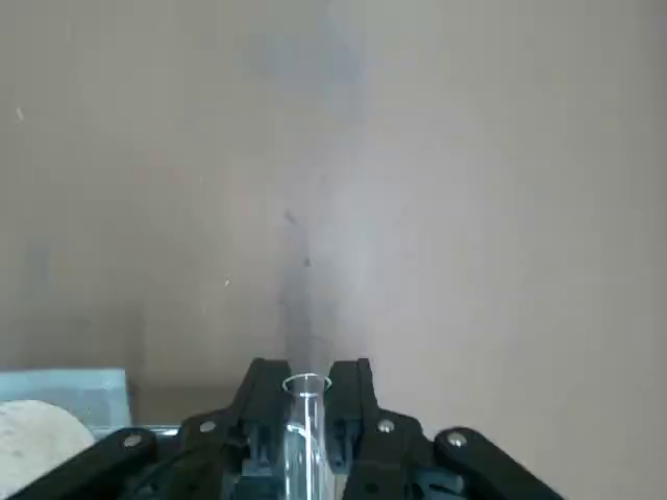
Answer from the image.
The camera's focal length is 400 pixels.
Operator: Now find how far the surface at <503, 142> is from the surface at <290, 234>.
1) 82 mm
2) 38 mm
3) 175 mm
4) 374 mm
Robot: 3)
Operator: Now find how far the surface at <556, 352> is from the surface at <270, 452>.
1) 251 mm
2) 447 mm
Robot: 1)
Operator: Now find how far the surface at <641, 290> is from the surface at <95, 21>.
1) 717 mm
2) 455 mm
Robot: 2)
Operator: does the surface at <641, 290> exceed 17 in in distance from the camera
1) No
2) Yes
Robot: 1)
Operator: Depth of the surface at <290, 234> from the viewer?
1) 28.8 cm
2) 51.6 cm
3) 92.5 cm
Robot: 1)
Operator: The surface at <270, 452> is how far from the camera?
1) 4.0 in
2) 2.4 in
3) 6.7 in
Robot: 1)
